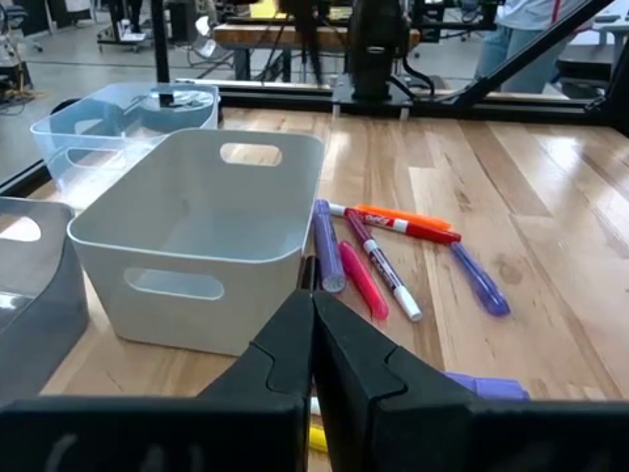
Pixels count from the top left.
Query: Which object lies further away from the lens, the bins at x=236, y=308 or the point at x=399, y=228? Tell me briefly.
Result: The point at x=399, y=228, I'd say.
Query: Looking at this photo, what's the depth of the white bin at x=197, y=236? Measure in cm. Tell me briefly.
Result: About 40 cm from the camera.
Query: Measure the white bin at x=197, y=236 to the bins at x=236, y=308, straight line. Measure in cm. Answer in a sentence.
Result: It comes to 17 cm.
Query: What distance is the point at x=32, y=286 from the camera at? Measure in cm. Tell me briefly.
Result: Estimated at 30 cm.
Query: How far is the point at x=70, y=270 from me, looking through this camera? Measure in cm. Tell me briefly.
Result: Approximately 26 cm.
